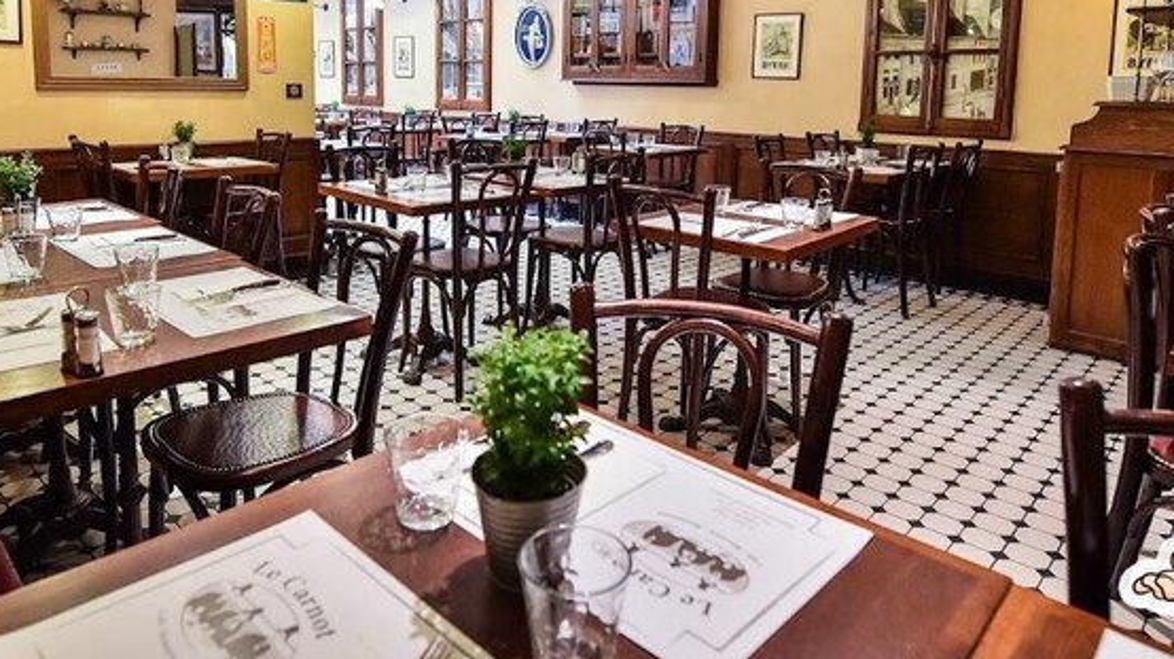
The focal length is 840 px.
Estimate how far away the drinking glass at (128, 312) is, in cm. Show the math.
Edges: (132, 284), (132, 349)
Physical span ≈ 12.4 cm
Span in the image = 349 - 284 = 65 px
Distance = focal length * physical span / span in the image = 840 * 12.4 / 65 = 160.2 cm
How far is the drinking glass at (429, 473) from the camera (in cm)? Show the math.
Edges: (429, 413), (429, 533)
Physical span ≈ 14.3 cm
Span in the image = 533 - 413 = 120 px
Distance = focal length * physical span / span in the image = 840 * 14.3 / 120 = 100.1 cm
